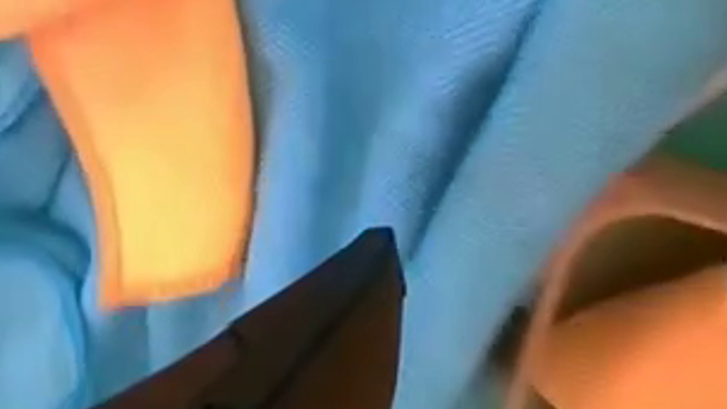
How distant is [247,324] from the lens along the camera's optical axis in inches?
3.15

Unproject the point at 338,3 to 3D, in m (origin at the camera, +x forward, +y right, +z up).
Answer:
(0.182, -0.005, 0.047)

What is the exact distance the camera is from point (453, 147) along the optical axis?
18.4 cm

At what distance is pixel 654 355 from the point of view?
0.184 meters

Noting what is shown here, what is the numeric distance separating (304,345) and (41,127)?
16.6 cm

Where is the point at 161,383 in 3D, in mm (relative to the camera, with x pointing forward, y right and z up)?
(70, -16, -15)

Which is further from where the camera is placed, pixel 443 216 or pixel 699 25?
pixel 443 216

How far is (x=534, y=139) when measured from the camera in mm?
168

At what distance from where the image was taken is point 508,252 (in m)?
0.176

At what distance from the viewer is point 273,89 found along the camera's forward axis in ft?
0.623

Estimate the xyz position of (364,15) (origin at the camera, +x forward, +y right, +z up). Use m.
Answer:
(0.182, 0.001, 0.044)

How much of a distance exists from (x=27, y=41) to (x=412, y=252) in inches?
3.97

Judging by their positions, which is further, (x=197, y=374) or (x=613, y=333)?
(x=613, y=333)

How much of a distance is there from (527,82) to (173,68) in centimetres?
8.1

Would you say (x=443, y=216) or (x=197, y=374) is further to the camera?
(x=443, y=216)

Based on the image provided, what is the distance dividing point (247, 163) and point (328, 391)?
12.5 cm

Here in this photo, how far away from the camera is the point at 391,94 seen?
186 millimetres

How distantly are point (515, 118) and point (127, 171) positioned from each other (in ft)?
0.311

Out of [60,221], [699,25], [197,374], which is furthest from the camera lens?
[60,221]

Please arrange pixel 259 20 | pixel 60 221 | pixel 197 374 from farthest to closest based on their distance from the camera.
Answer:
pixel 60 221
pixel 259 20
pixel 197 374

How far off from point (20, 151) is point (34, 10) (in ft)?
0.193

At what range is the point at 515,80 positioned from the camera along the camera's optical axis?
0.170 m

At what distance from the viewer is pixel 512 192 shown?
0.565 feet
